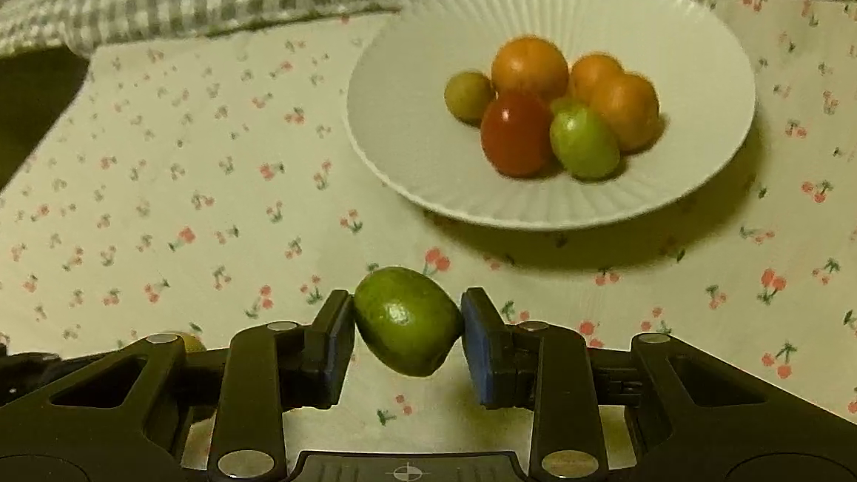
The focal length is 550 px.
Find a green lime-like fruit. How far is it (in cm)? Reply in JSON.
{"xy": [407, 319], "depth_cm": 12.9}
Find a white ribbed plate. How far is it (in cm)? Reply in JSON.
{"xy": [557, 7], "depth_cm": 33.1}
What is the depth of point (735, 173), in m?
0.244
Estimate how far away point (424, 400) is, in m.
0.206
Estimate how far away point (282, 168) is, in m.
0.324
